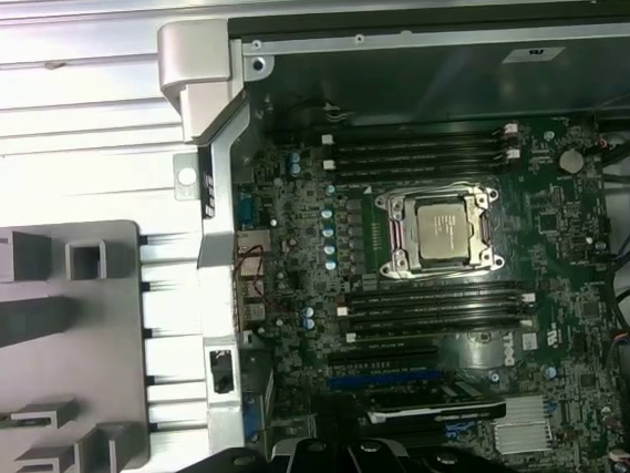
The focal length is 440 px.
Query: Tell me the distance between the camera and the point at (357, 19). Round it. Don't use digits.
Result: Twenty-one centimetres.
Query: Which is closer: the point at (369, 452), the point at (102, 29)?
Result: The point at (369, 452).
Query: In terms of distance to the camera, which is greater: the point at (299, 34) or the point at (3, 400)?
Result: The point at (3, 400).
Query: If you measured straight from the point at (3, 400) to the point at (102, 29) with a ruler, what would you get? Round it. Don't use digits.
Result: Thirty-three centimetres.
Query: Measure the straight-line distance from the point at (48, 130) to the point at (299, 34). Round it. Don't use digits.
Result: Twenty-seven centimetres.
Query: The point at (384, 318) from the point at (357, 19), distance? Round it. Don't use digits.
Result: Twenty-two centimetres.
